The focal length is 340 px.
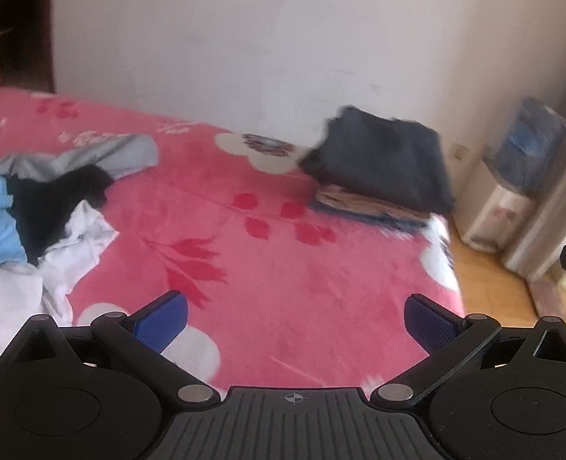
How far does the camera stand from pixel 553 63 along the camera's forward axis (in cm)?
95.6

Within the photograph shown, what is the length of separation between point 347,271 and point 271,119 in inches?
42.60

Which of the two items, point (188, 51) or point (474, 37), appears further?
point (188, 51)

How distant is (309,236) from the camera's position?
1.863 ft

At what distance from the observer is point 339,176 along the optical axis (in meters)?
0.539

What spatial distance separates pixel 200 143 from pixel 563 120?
1333 millimetres

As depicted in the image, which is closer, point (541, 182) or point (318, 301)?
point (318, 301)

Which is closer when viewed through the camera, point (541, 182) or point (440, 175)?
point (440, 175)

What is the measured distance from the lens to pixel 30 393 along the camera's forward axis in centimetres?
5.1

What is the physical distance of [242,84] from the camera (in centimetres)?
135.3

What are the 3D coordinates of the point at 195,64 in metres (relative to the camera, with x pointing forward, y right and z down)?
(1.322, -0.384, -0.714)

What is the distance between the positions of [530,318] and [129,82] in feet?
6.968

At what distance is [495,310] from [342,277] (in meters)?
1.009

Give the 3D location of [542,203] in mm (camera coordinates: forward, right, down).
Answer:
(1116, 1080, -99)

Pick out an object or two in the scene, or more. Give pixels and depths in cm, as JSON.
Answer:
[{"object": "pink floral bed cover", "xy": [276, 271], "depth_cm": 50.6}]

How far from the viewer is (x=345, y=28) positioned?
1118mm

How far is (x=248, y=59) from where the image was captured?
4.175 ft

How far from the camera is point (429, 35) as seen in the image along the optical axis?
3.479 ft
